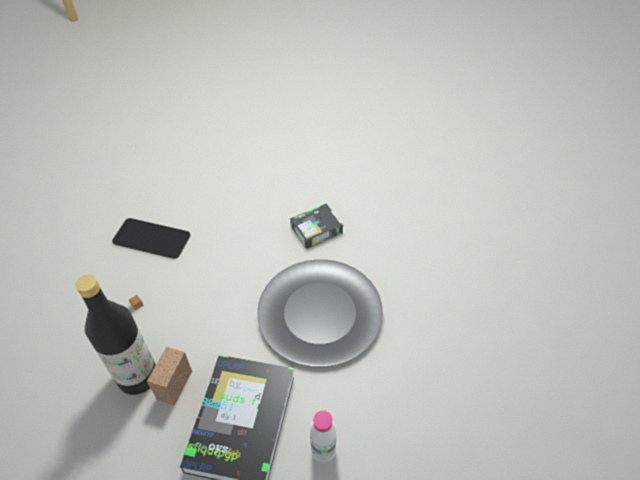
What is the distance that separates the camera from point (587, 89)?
162.2 cm

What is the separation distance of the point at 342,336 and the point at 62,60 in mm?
1225

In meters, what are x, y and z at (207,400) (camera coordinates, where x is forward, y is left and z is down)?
(1.035, 0.197, 0.280)

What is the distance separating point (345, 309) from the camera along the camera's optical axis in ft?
3.87

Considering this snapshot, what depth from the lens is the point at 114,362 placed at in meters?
0.98

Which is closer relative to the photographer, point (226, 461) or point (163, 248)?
point (226, 461)

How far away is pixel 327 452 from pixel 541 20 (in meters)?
1.51

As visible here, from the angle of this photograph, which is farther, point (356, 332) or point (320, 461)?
point (356, 332)

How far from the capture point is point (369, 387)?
1.08m

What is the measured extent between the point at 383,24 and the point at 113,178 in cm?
96.1

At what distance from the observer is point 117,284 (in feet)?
4.04

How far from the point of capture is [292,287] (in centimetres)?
121.1

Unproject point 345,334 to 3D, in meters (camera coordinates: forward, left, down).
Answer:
(1.144, -0.049, 0.183)

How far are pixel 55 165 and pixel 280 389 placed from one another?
0.84m

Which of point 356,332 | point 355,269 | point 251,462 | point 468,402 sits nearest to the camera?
point 251,462

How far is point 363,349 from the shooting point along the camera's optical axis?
1112mm

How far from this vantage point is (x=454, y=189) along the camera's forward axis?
54.71 inches
